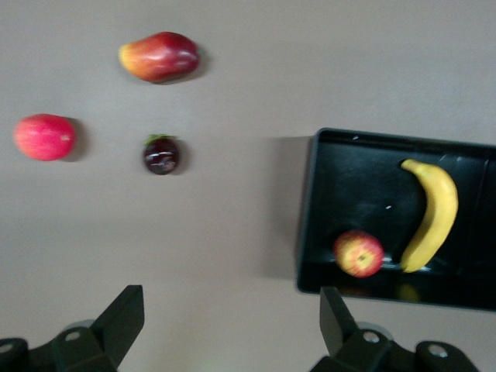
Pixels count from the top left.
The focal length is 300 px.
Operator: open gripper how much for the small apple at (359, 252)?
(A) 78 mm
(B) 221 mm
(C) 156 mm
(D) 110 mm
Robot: A
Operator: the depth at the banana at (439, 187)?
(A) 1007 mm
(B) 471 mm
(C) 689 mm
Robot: B
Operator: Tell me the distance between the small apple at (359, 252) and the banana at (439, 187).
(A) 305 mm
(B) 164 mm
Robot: B
